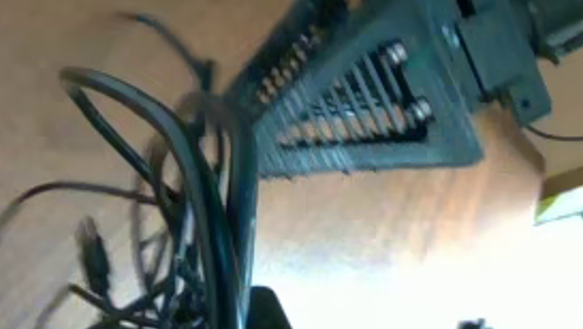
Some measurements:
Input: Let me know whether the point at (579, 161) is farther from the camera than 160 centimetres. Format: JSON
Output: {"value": false}
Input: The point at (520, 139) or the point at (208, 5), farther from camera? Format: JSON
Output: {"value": "point at (520, 139)"}
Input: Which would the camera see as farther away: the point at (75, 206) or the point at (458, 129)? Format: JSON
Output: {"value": "point at (75, 206)"}
